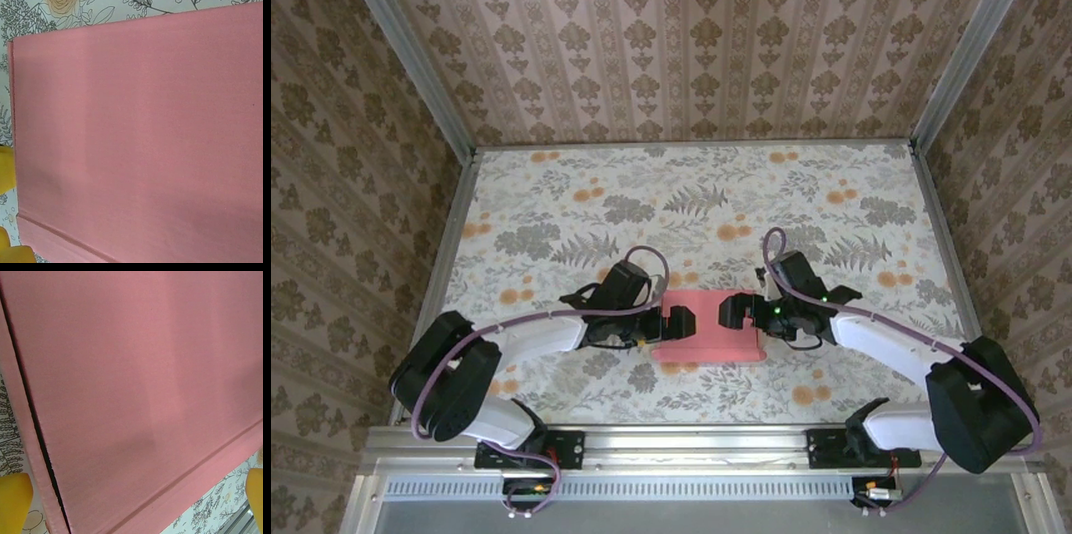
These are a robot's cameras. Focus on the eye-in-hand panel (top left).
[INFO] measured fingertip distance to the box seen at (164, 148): 45 mm
